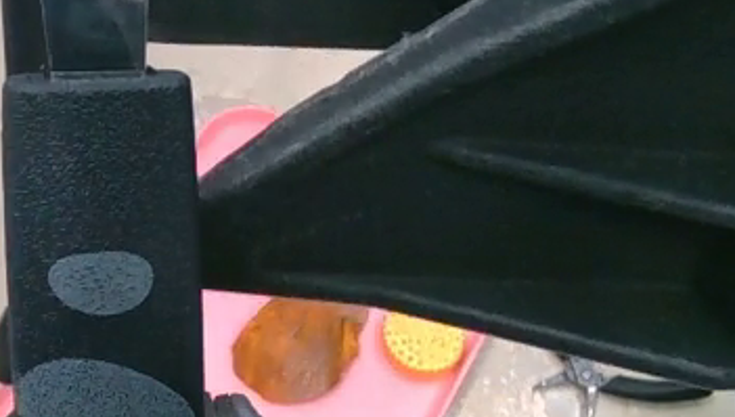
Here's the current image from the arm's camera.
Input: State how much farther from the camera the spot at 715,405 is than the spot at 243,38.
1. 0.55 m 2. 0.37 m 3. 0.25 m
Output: 2. 0.37 m
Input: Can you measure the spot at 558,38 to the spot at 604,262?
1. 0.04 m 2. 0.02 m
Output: 1. 0.04 m
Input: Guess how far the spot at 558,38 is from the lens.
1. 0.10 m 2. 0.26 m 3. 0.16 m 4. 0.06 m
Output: 1. 0.10 m
